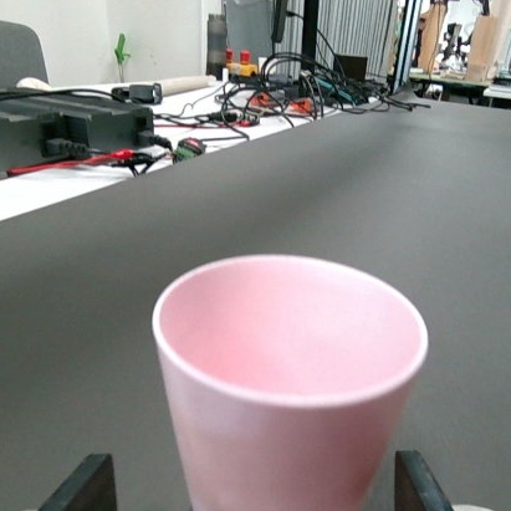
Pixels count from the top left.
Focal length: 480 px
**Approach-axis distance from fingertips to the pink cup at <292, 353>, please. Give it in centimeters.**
Approx. 1.0 cm.

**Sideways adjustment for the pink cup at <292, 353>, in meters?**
About 0.012 m right.

